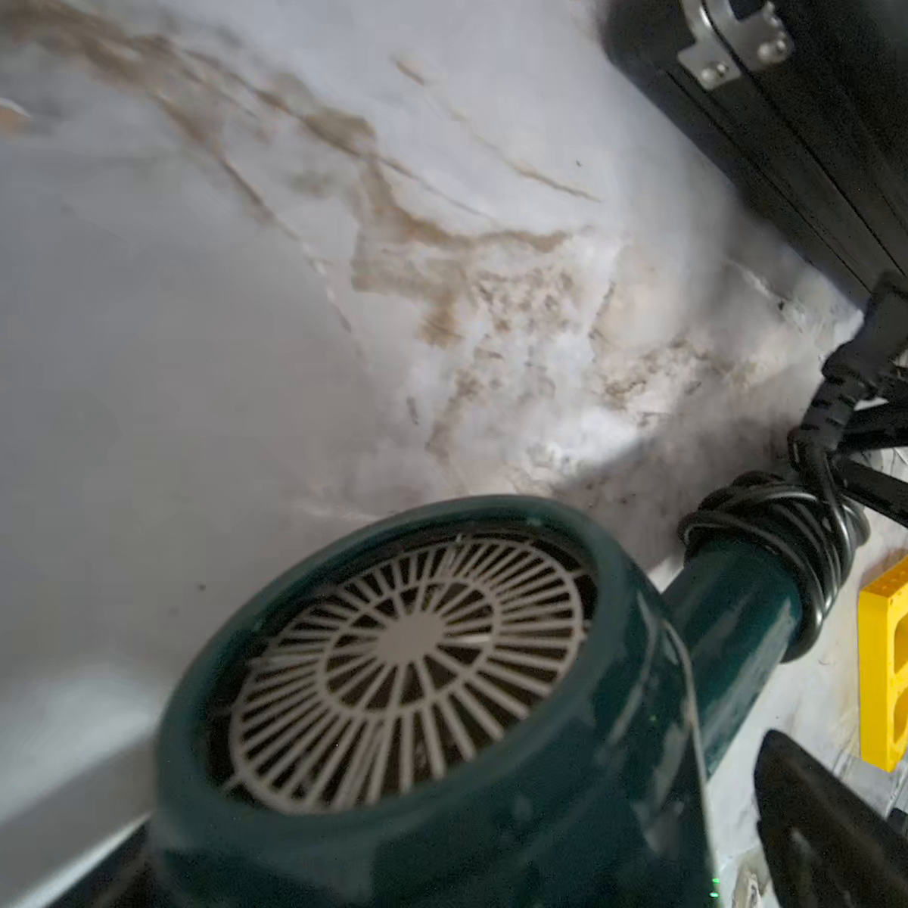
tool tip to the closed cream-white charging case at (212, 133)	closed cream-white charging case not found
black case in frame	yes
